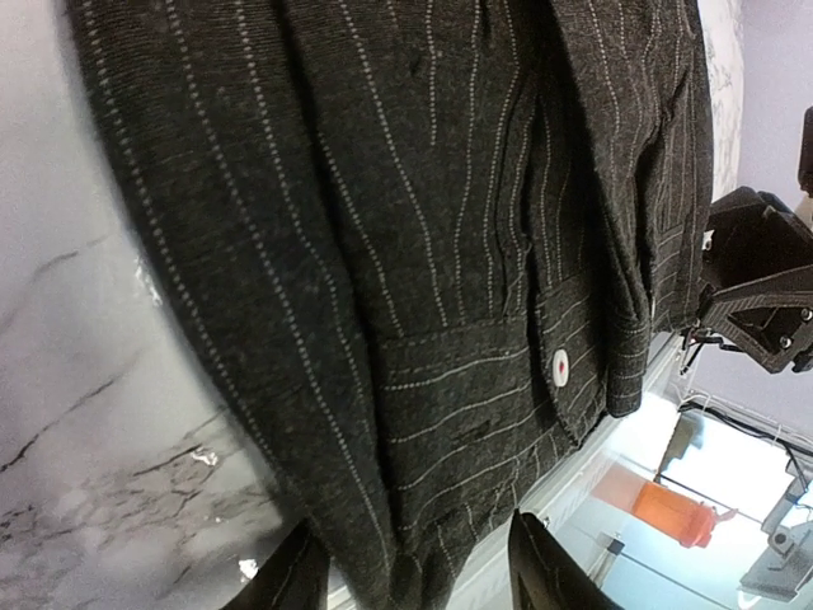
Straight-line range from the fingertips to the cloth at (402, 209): 7.4 centimeters.
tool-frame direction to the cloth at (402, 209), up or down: Up.
